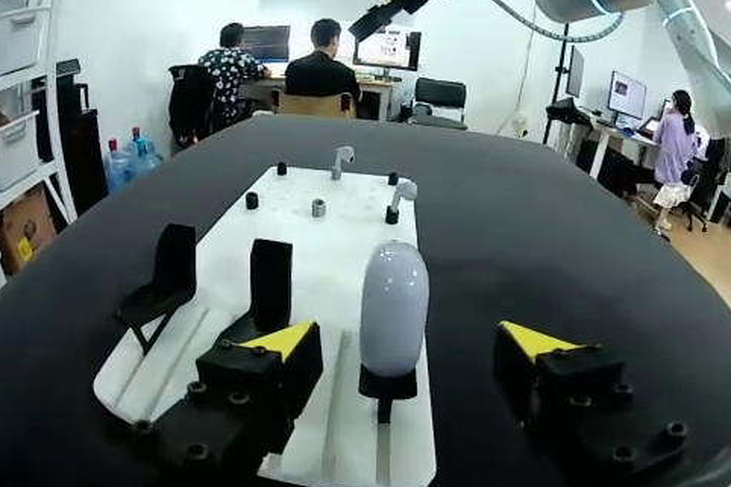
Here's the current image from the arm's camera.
For my lab report, what is the width of the case? (in inches) Just the number.
Answer:
0.9
